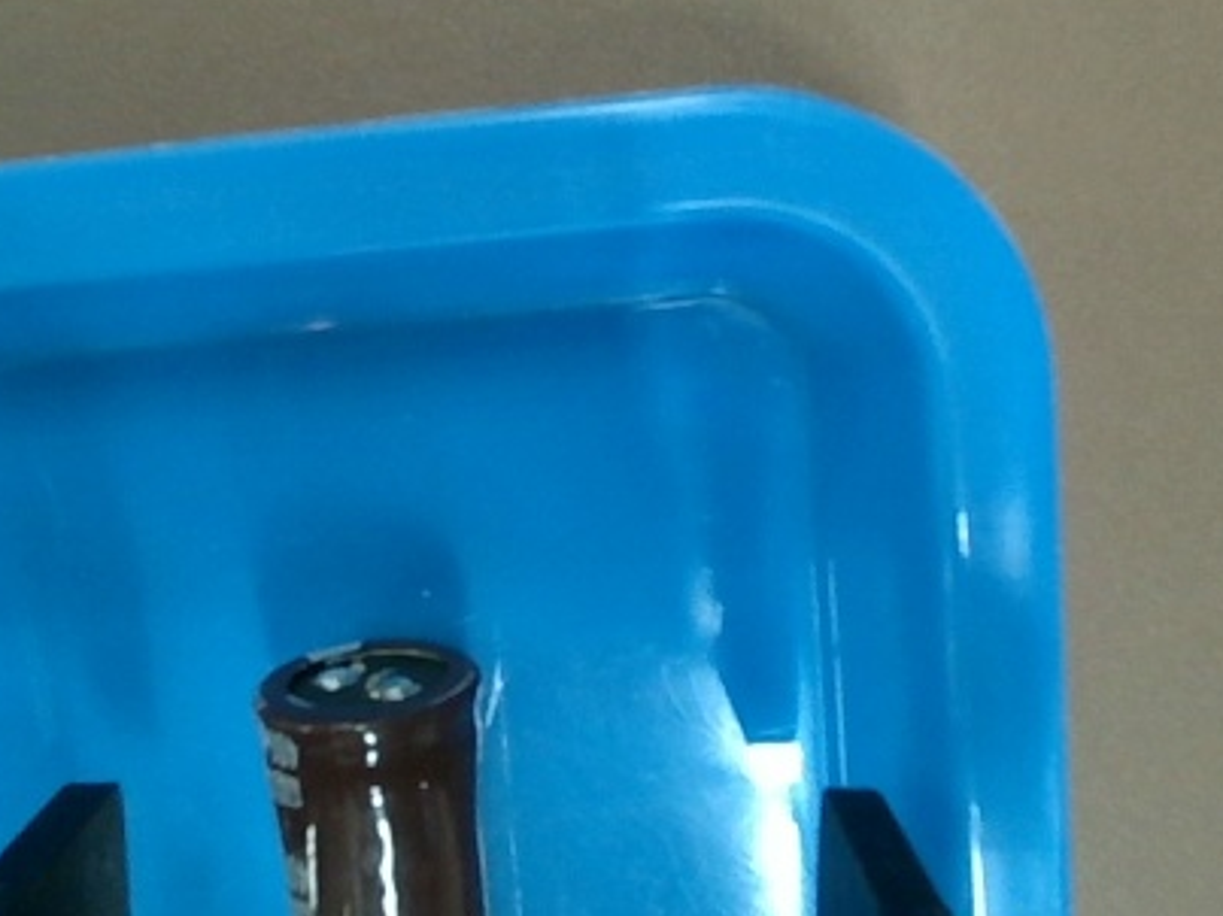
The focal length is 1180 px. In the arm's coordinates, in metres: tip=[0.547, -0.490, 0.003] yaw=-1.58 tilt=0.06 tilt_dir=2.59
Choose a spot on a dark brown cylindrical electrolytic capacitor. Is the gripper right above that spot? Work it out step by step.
Dark brown cylindrical electrolytic capacitor: at (383, 865)
Going straight down, the gripper lands at: (473, 851)
Error right in the image ≈ -0.008 m
Error up in the image ≈ 0.010 m
Image right, in the arm's axes = (cos(yaw), sin(yaw)) = (cos(-1.58), sin(-1.58)) = (-0.009, -1.000)
Image up, in the arm's axes = (-sin(yaw), cos(yaw)) = (1.000, -0.009)
Move = error right · image right + error up · image up = -0.008 · (-0.009, -1.000) + 0.010 · (1.000, -0.009) = (0.010, 0.008) m
Goal = tip + move = (0.547, -0.490) + (0.010, 0.008) = (0.557, -0.482) m
Length of the move = √(0.010² + 0.008²) = 0.013 m
Lined up (within 0.02 m)? 0.013 < 0.02, so yes
